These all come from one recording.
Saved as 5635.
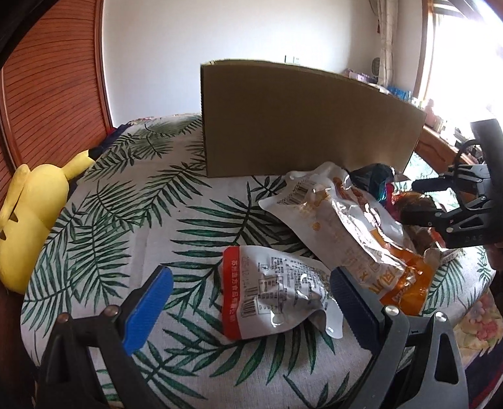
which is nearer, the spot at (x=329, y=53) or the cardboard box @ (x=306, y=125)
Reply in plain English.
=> The cardboard box @ (x=306, y=125) is closer to the camera.
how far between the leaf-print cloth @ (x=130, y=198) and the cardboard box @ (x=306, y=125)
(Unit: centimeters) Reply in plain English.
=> Straight line: 19.8cm.
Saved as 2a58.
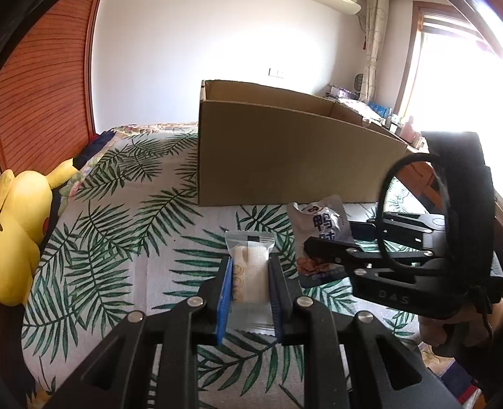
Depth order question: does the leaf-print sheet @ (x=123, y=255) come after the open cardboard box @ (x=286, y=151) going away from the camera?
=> No.
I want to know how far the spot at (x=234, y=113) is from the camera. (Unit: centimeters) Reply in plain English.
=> The depth is 16.2cm.
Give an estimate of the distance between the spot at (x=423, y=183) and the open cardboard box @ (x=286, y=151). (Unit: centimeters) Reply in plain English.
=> Roughly 130.9cm in a straight line.
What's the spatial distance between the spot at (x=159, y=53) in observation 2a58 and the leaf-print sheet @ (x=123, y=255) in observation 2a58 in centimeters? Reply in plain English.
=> Straight line: 200.1cm.
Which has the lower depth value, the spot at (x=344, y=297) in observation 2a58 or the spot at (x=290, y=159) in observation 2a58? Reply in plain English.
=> Going with the spot at (x=344, y=297) in observation 2a58.
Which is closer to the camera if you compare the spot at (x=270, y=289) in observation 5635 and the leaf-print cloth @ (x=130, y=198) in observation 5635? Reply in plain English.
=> Looks like the spot at (x=270, y=289) in observation 5635.
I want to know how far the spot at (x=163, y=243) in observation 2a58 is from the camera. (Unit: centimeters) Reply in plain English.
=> Approximately 17.9cm.
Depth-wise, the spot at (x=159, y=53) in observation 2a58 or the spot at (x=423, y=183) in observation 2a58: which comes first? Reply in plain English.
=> I'd say the spot at (x=423, y=183) in observation 2a58.
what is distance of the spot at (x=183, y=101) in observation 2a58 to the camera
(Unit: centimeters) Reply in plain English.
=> 171.4cm or so.
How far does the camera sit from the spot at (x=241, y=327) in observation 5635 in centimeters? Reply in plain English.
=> Estimated at 9.9cm.
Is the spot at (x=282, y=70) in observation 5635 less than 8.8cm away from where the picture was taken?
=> No.
